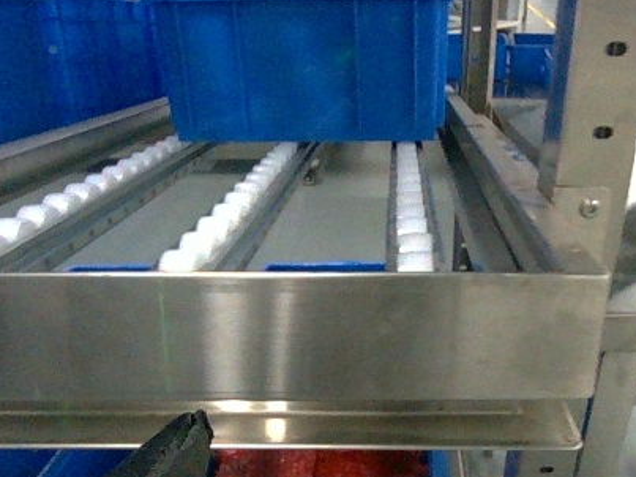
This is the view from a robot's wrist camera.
Point (576,7) — depth? In m, please. Digits only.
0.336
Point (51,398) — depth? In m, please. Digits only.
0.326
Point (597,326) — depth? In m, please. Digits only.
0.278
Point (617,345) — depth? In m, please. Digits only.
0.473
